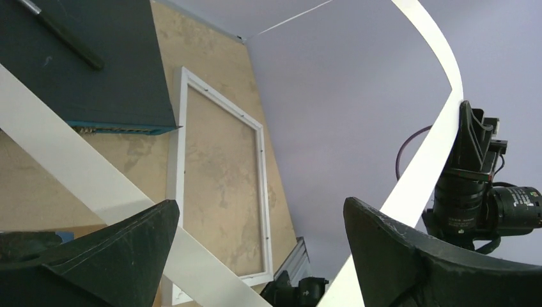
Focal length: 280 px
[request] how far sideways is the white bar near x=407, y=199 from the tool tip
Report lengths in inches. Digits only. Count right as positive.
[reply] 4.7
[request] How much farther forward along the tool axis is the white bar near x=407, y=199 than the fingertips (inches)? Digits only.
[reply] 1.8
